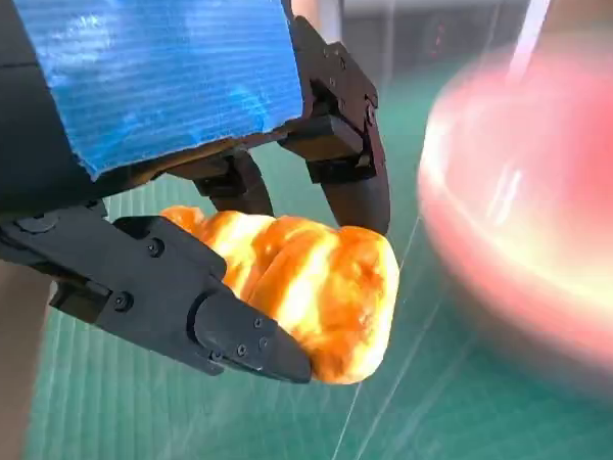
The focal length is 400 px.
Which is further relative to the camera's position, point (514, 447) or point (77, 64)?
point (514, 447)

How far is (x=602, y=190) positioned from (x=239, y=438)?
29.4 centimetres

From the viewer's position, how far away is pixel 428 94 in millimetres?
391

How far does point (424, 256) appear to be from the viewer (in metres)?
0.266

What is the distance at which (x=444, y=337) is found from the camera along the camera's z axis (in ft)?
0.748

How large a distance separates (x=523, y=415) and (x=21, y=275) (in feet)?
1.123

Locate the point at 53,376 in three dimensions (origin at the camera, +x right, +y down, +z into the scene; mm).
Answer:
(-154, 89, 242)

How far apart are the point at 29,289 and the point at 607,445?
36.3 cm

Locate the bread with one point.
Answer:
(316, 279)

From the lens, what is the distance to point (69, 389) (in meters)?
0.236

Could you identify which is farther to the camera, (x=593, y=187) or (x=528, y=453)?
(x=593, y=187)

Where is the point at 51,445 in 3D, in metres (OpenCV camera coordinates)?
(-0.139, 0.117, 0.216)

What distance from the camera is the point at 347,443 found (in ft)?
0.651

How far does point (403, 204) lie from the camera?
298mm

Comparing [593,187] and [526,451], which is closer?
[526,451]

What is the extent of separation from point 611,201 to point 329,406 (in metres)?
0.241

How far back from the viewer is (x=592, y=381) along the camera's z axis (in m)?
0.202

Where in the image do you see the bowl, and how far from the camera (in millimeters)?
(538, 234), 266 millimeters

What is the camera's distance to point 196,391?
226 millimetres
